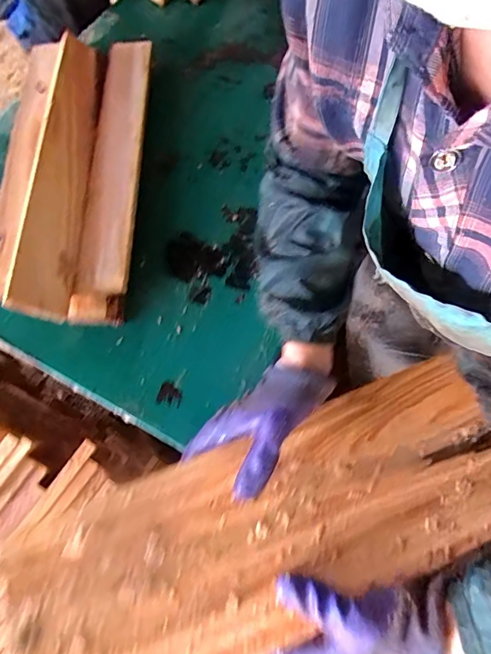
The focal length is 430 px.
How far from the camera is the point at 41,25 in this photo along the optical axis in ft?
3.064

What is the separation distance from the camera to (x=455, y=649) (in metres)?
0.321

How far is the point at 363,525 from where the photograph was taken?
39.1 centimetres

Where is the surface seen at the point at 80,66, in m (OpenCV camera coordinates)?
(-0.282, -0.446, 0.728)

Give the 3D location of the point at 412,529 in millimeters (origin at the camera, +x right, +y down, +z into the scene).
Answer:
(152, 185, 389)

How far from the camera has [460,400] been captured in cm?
44.1

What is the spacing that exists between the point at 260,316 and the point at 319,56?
1.147ft

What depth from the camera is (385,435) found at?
16.78 inches

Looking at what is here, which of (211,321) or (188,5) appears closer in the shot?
(211,321)

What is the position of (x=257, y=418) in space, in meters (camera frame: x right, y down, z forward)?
(0.011, 0.083, 0.383)

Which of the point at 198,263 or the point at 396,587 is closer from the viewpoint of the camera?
the point at 396,587

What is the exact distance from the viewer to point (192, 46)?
2.809 ft

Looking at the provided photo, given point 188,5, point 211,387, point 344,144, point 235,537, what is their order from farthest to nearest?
point 188,5, point 211,387, point 235,537, point 344,144

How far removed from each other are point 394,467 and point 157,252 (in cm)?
43.5

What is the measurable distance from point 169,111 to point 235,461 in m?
0.661

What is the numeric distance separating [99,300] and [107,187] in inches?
7.62

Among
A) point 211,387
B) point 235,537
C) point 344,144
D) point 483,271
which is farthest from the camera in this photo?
point 211,387

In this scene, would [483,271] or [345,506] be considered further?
[345,506]

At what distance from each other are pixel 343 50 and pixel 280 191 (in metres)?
0.169

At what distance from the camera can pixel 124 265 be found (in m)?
0.583

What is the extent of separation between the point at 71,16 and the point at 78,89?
34.2 centimetres

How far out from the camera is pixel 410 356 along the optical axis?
691 millimetres

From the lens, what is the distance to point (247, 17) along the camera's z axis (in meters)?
0.859
